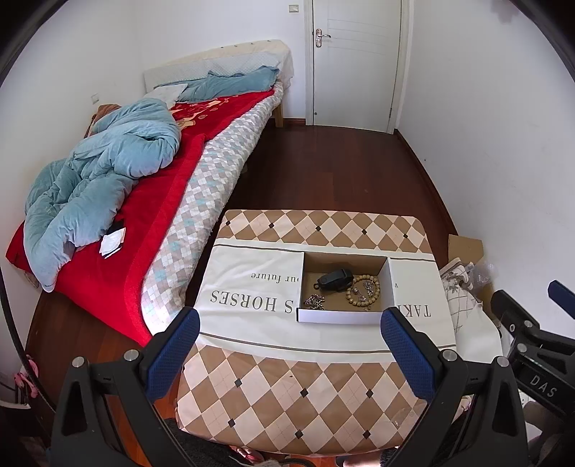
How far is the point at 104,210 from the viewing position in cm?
50.0

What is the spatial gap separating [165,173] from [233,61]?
1605mm

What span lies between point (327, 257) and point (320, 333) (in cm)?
15.1

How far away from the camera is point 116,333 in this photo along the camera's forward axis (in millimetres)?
780

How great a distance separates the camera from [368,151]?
1.694m

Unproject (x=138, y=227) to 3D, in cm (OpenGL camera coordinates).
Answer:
(-42.1, 4.7, -51.1)

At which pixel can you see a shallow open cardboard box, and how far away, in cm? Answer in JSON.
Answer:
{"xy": [341, 317], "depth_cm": 37.2}

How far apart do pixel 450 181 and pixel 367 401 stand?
1.345 metres

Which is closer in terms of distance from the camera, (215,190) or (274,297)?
(274,297)

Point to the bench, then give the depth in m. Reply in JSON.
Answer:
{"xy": [288, 388], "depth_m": 0.332}

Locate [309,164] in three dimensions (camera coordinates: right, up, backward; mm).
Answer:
(148, 588, -1559)

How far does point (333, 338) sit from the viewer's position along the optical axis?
0.388 meters

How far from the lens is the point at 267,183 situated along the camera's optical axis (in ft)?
4.695

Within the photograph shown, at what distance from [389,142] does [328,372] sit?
2.140 meters

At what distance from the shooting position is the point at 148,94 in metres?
1.550

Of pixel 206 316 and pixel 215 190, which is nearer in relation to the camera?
pixel 206 316

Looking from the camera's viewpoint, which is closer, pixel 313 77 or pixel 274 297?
pixel 274 297

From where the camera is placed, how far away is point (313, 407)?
0.308m

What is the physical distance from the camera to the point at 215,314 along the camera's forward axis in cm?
42.5
